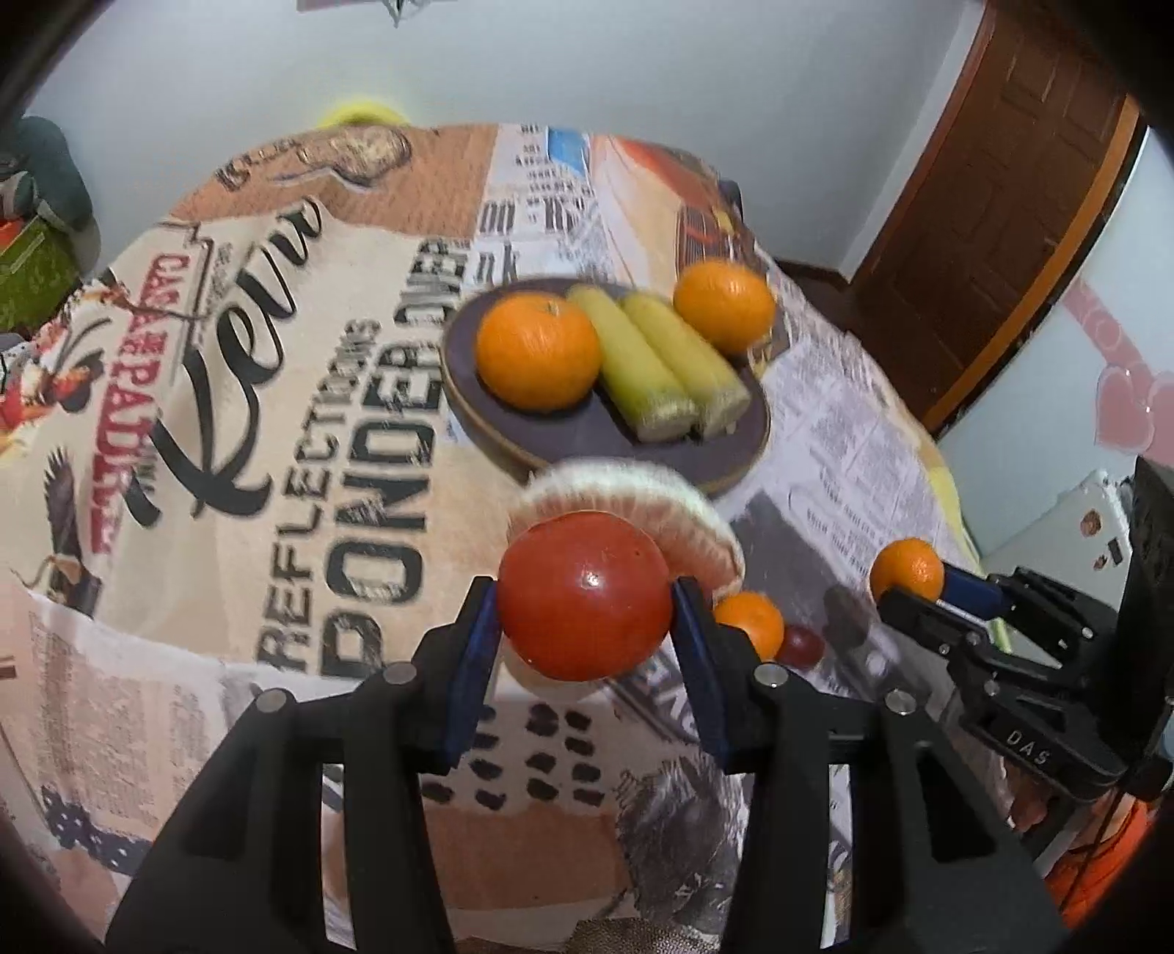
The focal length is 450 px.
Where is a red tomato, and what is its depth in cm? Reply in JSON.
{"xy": [585, 601], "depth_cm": 10.0}
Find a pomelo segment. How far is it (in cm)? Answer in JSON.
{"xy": [654, 498], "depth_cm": 16.8}
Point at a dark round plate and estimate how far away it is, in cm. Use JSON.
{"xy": [588, 428], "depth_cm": 23.0}
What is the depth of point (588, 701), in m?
0.15
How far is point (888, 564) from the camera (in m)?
0.16
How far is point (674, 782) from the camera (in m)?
0.14
